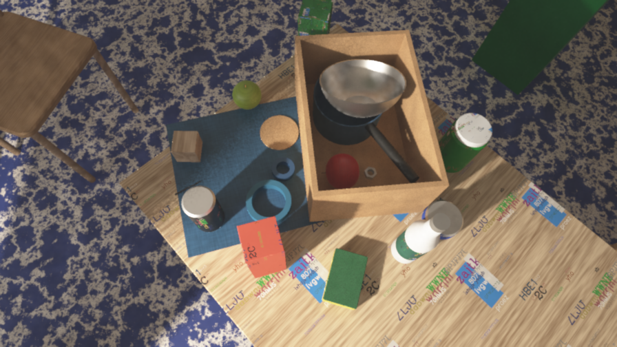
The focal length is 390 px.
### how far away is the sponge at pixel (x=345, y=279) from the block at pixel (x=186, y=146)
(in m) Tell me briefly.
Approximately 0.454 metres.

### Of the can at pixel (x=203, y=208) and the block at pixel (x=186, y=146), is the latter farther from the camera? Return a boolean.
true

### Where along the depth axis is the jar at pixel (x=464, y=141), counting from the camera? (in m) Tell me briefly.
0.805 metres or so.

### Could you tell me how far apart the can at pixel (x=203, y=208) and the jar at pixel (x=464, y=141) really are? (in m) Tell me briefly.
Around 0.547 metres, point to point.

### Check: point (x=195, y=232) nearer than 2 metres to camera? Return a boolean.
true

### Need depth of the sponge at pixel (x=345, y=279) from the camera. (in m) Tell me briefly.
Approximately 0.796 metres.

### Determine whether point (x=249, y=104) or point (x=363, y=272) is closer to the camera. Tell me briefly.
Point (x=363, y=272), it seems.

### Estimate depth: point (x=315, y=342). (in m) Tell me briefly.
Maybe 0.779 metres.

